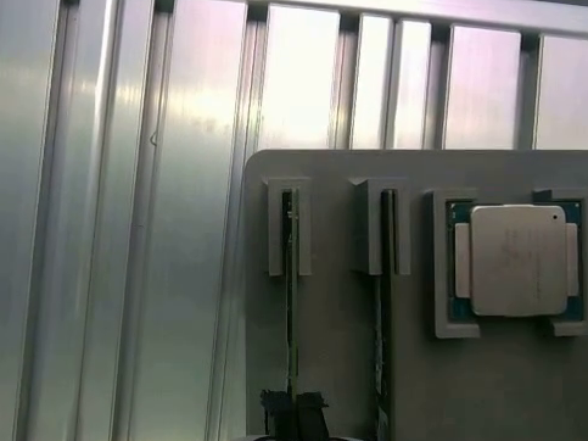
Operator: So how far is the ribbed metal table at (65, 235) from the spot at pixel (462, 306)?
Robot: Close to 163 millimetres.
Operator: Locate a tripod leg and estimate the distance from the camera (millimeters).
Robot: This image doesn't seem to have a tripod leg in it.
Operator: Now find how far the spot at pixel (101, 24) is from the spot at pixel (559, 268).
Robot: Approximately 211 millimetres.
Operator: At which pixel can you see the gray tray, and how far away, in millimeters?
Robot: (491, 418), 200 millimetres
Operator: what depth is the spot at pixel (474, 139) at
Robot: Approximately 211 millimetres.
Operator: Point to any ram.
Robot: (290, 295)
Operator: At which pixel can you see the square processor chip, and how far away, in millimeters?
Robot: (515, 260), 190 millimetres
